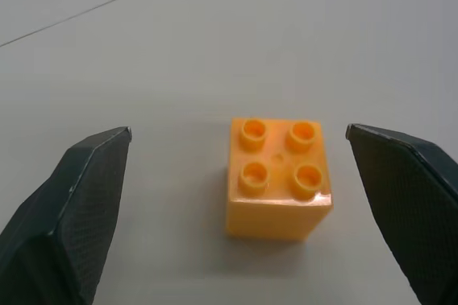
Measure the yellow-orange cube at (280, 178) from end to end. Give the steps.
True size ~ 4.2 cm
Endpoints: (277, 239), (283, 119)
Apparent size = sqrt((283 - 277)**2 + (239 - 119)**2) = 120 px
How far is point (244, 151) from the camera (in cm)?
10.3
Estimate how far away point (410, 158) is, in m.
0.07
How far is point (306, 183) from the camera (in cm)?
9.8
